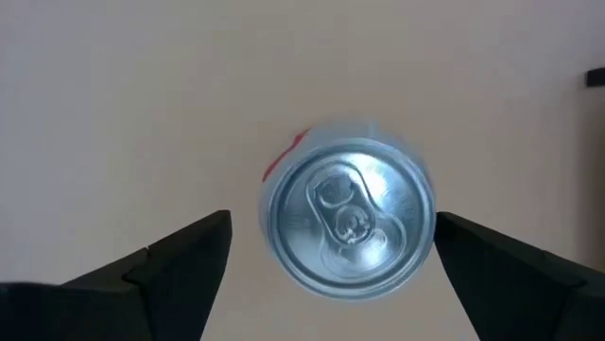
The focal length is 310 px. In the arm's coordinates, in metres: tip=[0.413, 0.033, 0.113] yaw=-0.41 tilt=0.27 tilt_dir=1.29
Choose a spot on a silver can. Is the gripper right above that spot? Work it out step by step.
Silver can: at (349, 218)
Going straight down, the gripper lands at: (335, 223)
Offset right in the image ~ 0.004 m
Offset up in the image ~ 0.005 m
Image right, in the arm's axes = (cos(yaw), sin(yaw)) = (cos(-0.41), sin(-0.41)) = (0.917, -0.399)
Image up, in the arm's axes = (-sin(yaw), cos(yaw)) = (0.399, 0.917)
Move = offset right * image right + offset up * image up = 0.004 * (0.917, -0.399) + 0.005 * (0.399, 0.917) = (0.006, 0.003) m
Goal = tip + move = (0.413, 0.033) + (0.006, 0.003) = (0.419, 0.036) m
Distance to move = sqrt(0.006**2 + 0.003**2) = 0.007 m
Lined up (within 0.02 m)? 0.007 < 0.02, so yes
